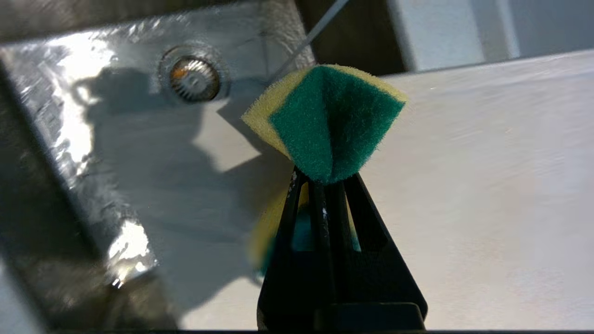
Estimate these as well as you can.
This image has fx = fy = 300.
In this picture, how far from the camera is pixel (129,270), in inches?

About 18.2 inches.

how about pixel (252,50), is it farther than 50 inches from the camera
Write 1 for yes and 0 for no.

0

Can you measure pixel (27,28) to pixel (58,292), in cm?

About 34.9 centimetres.

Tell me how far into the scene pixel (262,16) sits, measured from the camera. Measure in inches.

About 22.6 inches.

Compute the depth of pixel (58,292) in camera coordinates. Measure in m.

About 0.305 metres.

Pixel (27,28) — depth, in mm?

About 403 millimetres.

